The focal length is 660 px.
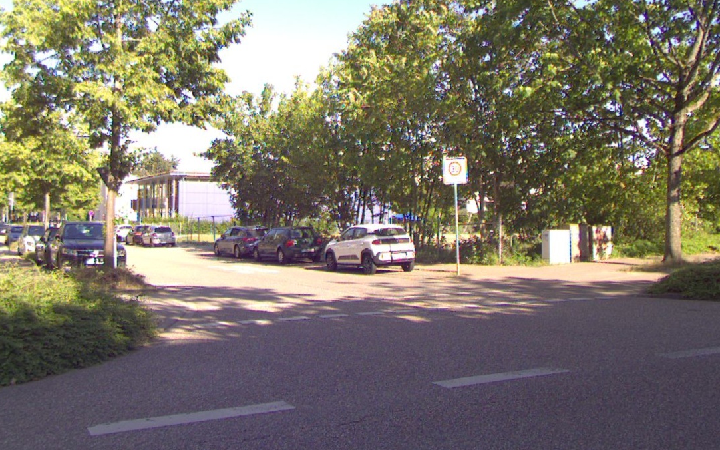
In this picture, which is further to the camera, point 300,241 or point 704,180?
point 704,180

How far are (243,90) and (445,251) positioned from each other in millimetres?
17748

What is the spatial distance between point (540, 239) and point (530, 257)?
0.59 metres

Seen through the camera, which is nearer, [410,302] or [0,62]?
[410,302]

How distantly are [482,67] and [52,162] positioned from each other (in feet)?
60.0

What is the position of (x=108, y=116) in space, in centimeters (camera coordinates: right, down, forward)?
(-589, -243, 1463)

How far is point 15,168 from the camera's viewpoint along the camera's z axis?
85.1 ft

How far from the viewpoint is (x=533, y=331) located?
29.3ft

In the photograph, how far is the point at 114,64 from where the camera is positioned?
1347 centimetres

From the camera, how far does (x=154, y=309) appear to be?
10605 mm

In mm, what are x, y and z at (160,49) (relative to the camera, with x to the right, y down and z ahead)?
(-4619, -3912, 14617)

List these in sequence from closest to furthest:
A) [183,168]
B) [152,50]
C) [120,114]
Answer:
[120,114], [152,50], [183,168]

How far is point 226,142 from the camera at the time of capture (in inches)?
1488

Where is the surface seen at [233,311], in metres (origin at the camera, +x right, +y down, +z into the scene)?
(-2.06, 1.36, 10.51)

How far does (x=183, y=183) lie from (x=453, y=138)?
58760mm

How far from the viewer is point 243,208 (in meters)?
40.6

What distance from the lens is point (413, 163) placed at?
97.9 ft

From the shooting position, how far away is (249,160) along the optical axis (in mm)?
36329

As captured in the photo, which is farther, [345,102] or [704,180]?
[704,180]

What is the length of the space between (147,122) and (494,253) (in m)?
12.0

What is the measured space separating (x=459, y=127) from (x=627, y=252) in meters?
6.47

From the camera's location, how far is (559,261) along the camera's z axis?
19.6 m

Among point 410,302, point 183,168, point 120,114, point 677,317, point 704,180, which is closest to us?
point 677,317
